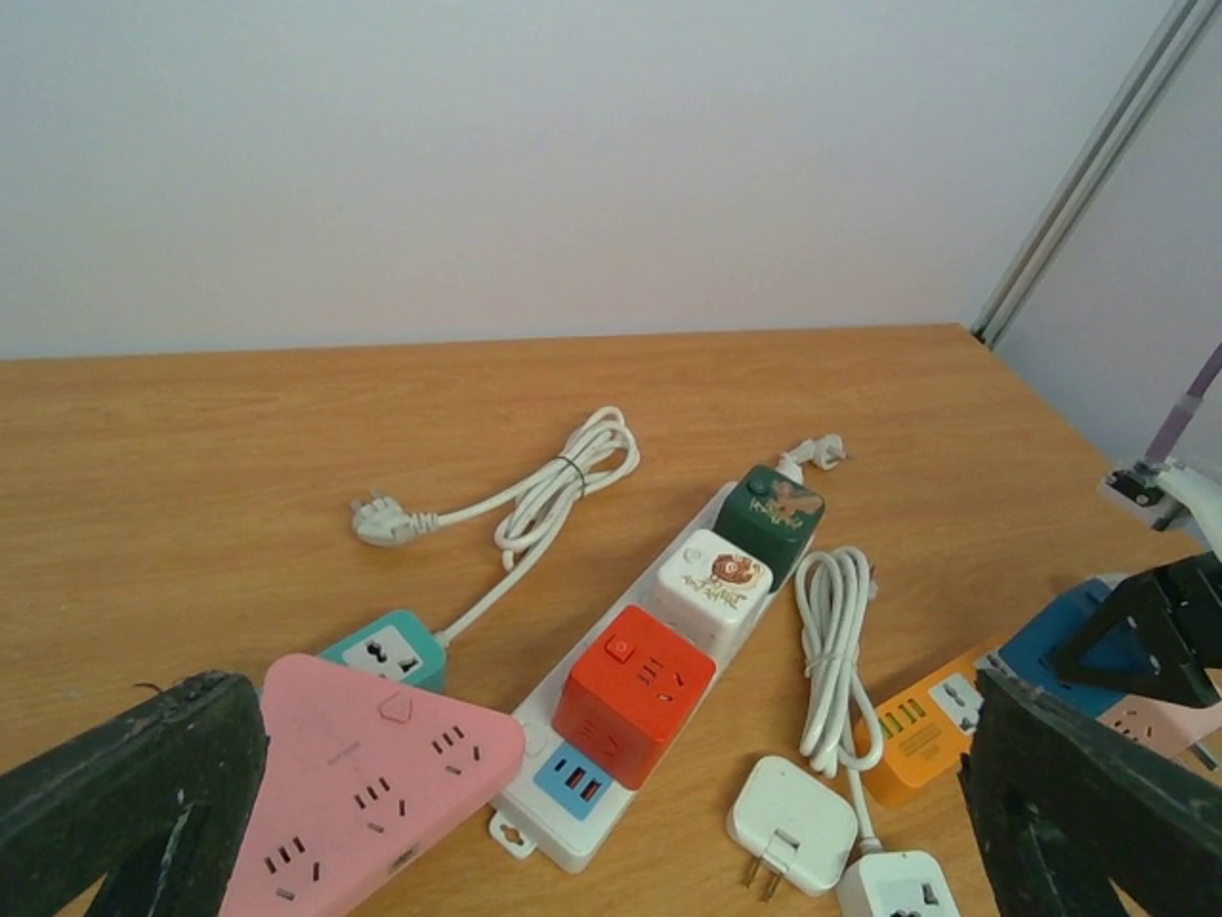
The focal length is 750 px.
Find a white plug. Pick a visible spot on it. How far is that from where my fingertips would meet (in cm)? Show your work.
Where the fingertips would meet: pixel (610, 718), depth ≈ 9.5 cm
White plug: pixel (791, 822), depth ≈ 41.2 cm
Forward = object depth - fingertip depth = 41.2 - 9.5 = 31.7 cm
Right of the fingertips ≈ 10.3 cm
Down from the fingertips ≈ 17.1 cm
Total distance = √(forward² + right² + down²) = √(31.7² + 10.3² + 17.1²) = 37.5 cm
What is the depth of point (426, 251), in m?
0.630
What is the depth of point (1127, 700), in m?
0.486
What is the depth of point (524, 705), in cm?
42.0
